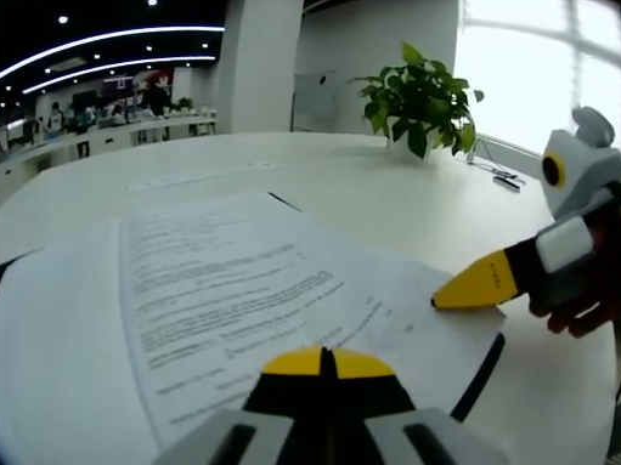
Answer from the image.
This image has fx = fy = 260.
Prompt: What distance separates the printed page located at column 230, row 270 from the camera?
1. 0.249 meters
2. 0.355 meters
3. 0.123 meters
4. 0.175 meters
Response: 4. 0.175 meters

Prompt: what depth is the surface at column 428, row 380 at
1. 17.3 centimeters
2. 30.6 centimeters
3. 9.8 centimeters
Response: 3. 9.8 centimeters

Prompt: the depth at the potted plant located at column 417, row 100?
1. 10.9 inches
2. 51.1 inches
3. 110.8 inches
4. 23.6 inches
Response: 4. 23.6 inches

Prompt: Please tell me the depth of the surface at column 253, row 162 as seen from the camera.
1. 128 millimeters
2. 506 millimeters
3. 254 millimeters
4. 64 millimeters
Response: 2. 506 millimeters

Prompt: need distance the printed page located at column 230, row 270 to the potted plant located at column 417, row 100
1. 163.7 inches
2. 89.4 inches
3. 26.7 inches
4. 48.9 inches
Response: 3. 26.7 inches

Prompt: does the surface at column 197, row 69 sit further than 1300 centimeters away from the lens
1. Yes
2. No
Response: 2. No

